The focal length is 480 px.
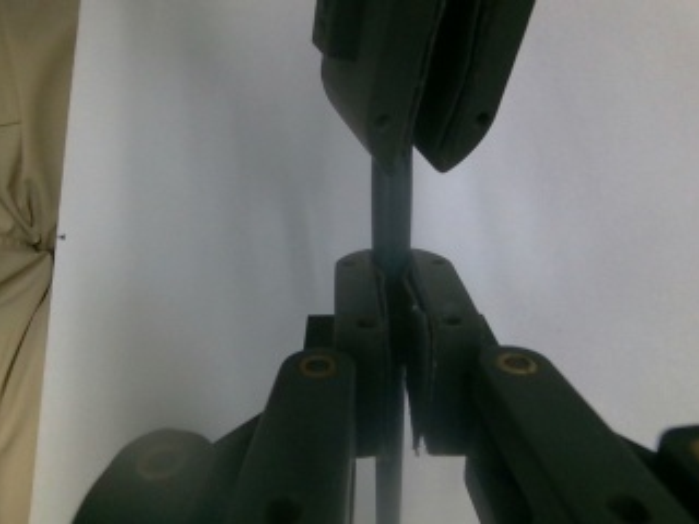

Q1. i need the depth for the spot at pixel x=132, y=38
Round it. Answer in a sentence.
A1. The spot at pixel x=132, y=38 has a depth from the camera of 8 inches.

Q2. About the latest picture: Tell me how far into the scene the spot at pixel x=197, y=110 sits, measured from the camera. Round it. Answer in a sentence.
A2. The spot at pixel x=197, y=110 lies at roughly 7 inches from the camera.

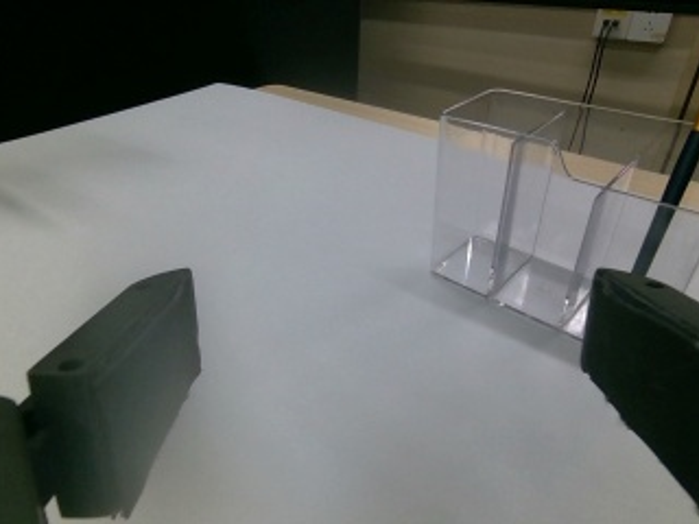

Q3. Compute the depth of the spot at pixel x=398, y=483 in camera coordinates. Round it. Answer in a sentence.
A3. From the viewpoint of this photo, the spot at pixel x=398, y=483 is 7 inches away.

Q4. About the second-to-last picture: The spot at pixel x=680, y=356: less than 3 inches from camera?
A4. no

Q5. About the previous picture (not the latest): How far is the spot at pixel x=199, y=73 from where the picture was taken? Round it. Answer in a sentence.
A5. The picture puts the spot at pixel x=199, y=73 at a depth of 8 inches.

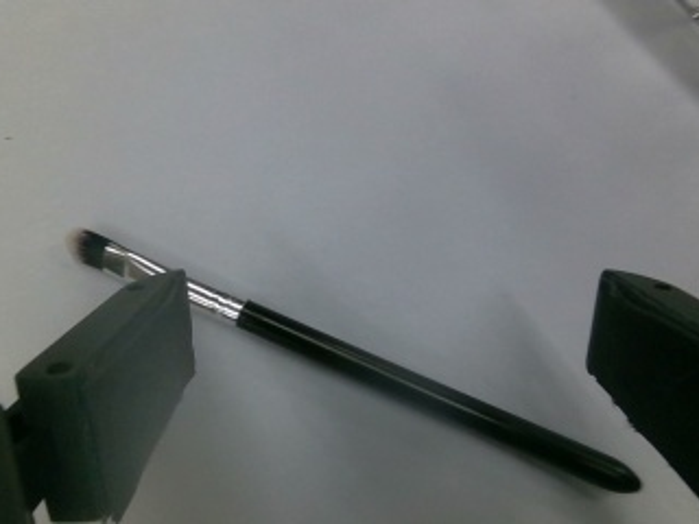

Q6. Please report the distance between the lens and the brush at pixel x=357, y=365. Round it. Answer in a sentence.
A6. The brush at pixel x=357, y=365 is at a depth of 5 inches.

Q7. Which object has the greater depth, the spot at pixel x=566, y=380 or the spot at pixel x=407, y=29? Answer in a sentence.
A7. Of the spot at pixel x=566, y=380 and the spot at pixel x=407, y=29, the one farther from the camera is the spot at pixel x=407, y=29.

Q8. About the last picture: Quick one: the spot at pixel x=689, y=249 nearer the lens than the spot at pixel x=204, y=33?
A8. yes

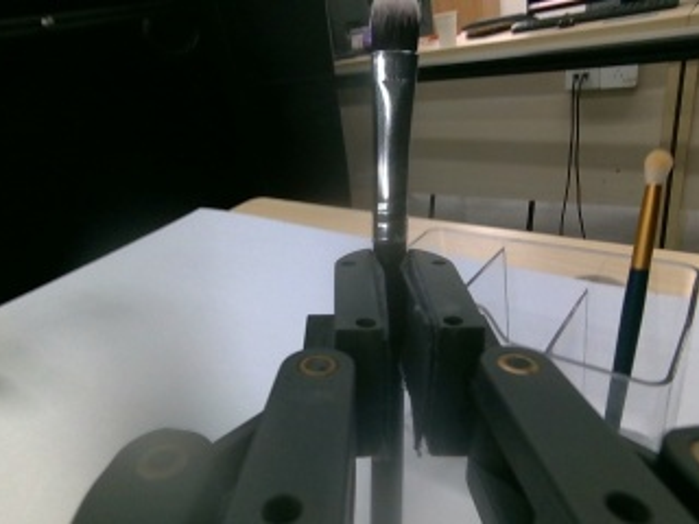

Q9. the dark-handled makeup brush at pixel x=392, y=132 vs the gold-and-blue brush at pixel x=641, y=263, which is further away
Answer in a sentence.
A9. Of the pair the dark-handled makeup brush at pixel x=392, y=132 and the gold-and-blue brush at pixel x=641, y=263, the one farther out is the gold-and-blue brush.

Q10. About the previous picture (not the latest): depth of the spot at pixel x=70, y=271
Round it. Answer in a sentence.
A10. The spot at pixel x=70, y=271 is at a depth of 5 inches.

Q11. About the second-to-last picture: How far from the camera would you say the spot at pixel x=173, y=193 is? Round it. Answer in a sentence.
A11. The spot at pixel x=173, y=193 appears at a camera distance of 5 inches.

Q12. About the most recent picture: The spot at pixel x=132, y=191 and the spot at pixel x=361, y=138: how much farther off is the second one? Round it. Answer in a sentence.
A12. The distance from the camera to the spot at pixel x=361, y=138 exceeds that to the spot at pixel x=132, y=191 by 19 inches.

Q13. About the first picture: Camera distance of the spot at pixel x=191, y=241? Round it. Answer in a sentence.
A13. The distance from the camera to the spot at pixel x=191, y=241 comes out to 7 inches.

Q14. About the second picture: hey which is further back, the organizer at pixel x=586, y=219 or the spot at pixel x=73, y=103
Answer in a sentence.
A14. In terms of distance to the camera, between the organizer at pixel x=586, y=219 and the spot at pixel x=73, y=103 the larger belongs to the spot at pixel x=73, y=103.

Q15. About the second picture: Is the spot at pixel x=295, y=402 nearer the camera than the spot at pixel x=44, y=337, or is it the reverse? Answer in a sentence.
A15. Of the two, the spot at pixel x=295, y=402 and the spot at pixel x=44, y=337, the one nearest the camera is the spot at pixel x=295, y=402.

